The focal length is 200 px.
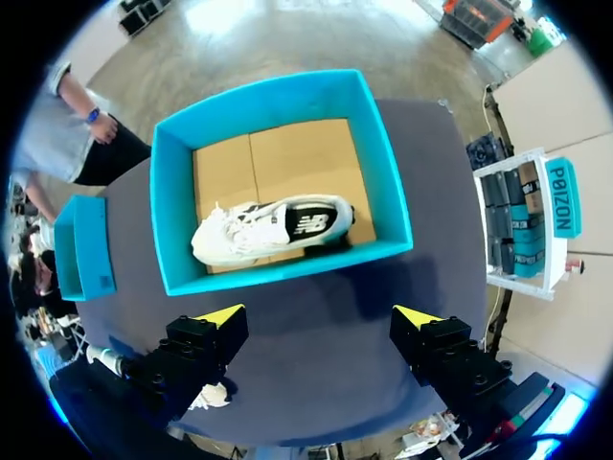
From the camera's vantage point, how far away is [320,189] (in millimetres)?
382

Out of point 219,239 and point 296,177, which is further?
point 296,177

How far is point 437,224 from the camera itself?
0.395 m

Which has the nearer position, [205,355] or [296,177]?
[205,355]

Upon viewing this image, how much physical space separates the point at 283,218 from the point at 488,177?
1.472 m

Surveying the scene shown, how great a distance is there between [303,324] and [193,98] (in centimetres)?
182.1

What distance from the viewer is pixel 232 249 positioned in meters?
0.289

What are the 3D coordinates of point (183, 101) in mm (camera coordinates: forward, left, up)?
(1125, 1160, 1143)

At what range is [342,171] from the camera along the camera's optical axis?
38.3cm

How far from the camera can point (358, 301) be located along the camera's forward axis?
38.9 centimetres

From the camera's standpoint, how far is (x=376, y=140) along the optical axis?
0.882 feet

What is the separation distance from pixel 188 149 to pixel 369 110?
0.378m

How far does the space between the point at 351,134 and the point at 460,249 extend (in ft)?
1.192

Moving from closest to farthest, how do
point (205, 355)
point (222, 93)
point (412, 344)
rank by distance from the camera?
point (205, 355) < point (412, 344) < point (222, 93)

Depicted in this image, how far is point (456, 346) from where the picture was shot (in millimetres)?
65

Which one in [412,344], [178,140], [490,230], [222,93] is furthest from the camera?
[490,230]

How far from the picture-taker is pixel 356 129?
1.115 ft

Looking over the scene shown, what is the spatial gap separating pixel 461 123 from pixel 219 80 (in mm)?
2059

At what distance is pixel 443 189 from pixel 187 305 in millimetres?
655

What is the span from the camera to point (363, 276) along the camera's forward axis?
0.389 metres

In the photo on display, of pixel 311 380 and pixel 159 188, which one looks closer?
pixel 159 188

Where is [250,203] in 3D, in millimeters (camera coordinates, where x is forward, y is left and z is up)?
(339, 123, 57)

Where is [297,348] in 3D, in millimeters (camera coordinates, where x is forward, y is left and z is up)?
(386, 49, -244)
